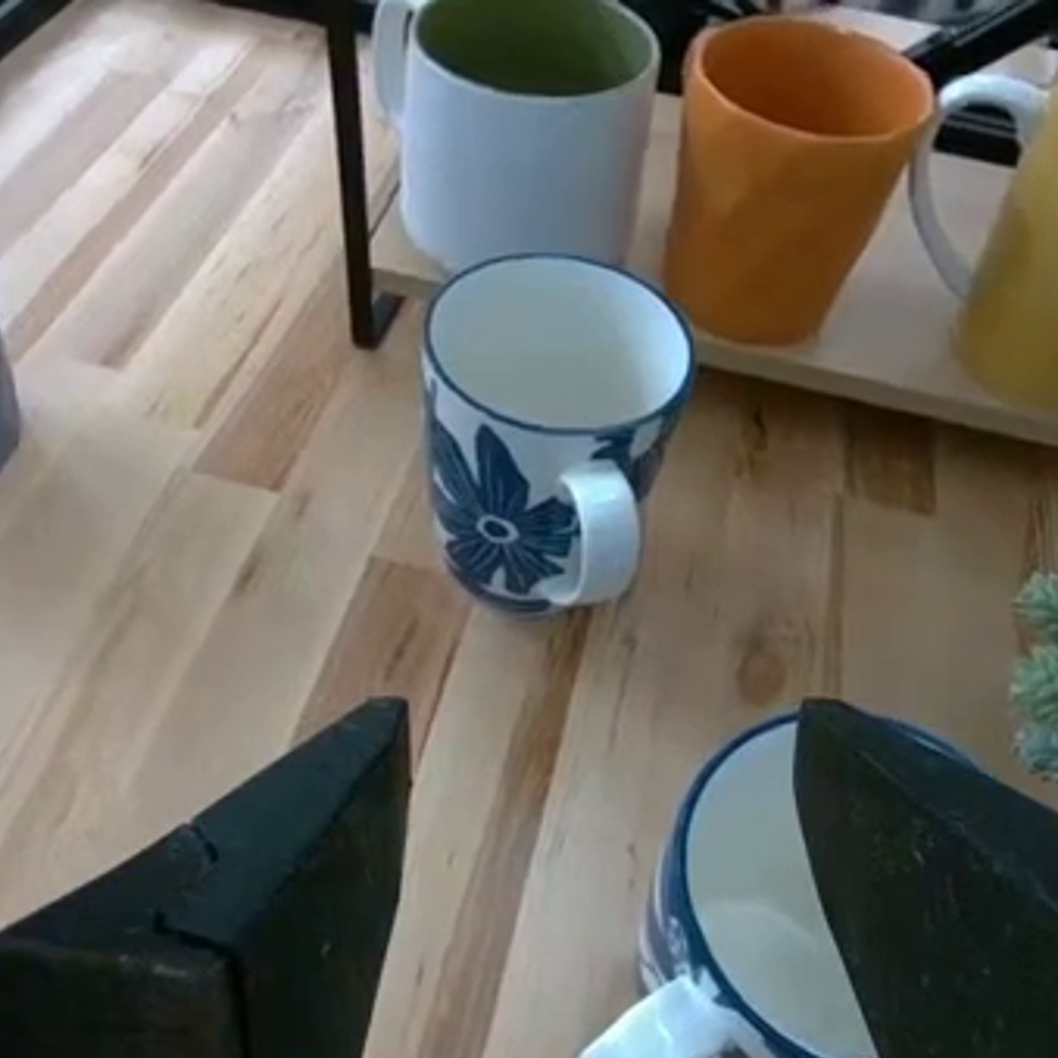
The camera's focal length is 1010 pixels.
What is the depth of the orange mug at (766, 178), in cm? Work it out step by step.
True size ≈ 7.9 cm
Endpoints: (678, 169), (892, 193)
Size in pixels = sqrt((892 - 678)^2 + (193 - 169)^2) = 215 px
Depth = focal length * true size / size in pixels = 1010 * 7.9 / 215 = 37.1 cm
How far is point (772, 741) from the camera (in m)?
0.239
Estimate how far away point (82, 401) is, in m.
0.429
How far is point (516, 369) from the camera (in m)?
0.345
